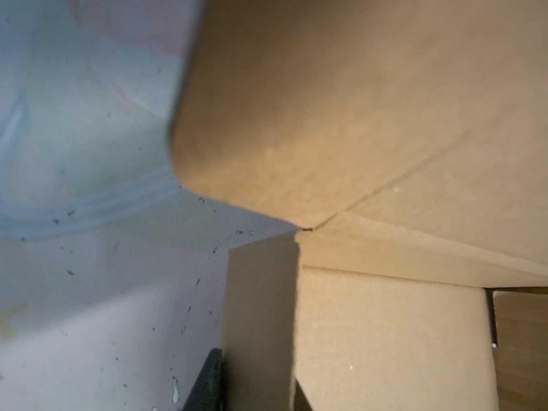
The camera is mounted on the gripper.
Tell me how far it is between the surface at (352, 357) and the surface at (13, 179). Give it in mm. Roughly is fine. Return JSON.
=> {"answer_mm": 233}
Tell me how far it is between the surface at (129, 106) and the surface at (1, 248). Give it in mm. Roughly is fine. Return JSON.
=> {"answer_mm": 107}
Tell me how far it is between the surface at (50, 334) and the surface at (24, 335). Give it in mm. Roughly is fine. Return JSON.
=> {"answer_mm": 13}
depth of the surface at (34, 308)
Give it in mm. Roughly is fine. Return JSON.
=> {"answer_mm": 112}
